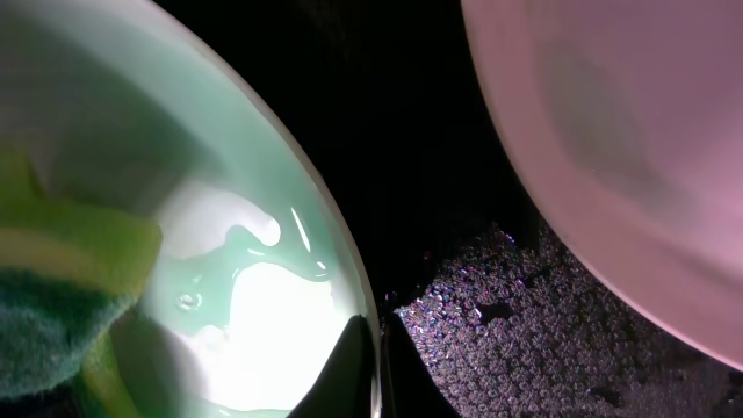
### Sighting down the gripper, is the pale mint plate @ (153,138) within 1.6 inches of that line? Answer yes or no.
No

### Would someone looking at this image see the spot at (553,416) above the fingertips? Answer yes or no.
No

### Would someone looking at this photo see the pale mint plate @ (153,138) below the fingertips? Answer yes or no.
No

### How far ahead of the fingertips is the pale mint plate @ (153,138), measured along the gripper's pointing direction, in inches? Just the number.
0.6

